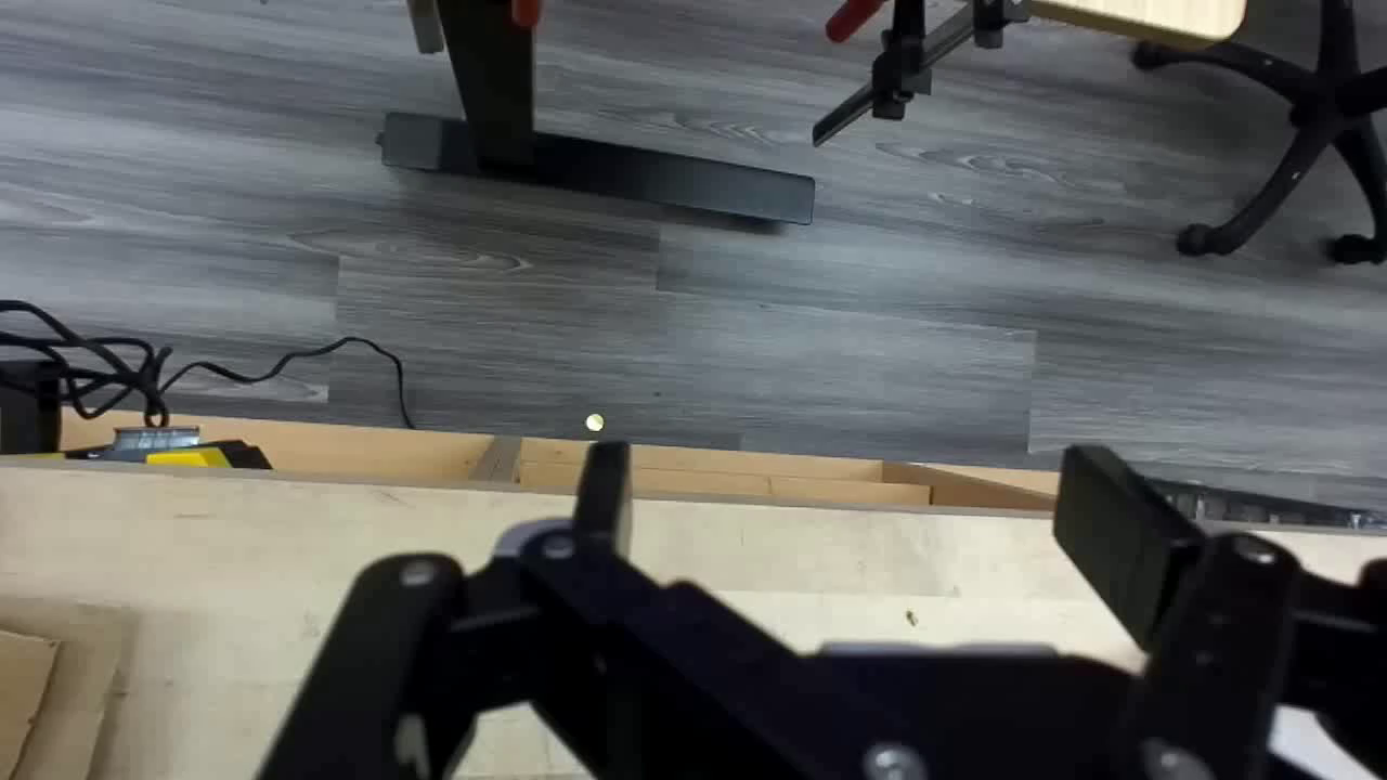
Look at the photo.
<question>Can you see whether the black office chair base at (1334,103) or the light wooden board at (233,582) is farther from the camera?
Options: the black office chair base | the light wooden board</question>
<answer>the black office chair base</answer>
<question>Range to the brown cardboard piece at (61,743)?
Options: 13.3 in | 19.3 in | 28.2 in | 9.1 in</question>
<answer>13.3 in</answer>
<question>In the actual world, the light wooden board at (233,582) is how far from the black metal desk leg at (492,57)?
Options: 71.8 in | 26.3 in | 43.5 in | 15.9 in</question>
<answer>26.3 in</answer>
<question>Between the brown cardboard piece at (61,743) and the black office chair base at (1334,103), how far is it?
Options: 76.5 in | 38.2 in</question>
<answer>76.5 in</answer>
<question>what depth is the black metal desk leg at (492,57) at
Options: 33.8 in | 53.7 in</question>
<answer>33.8 in</answer>
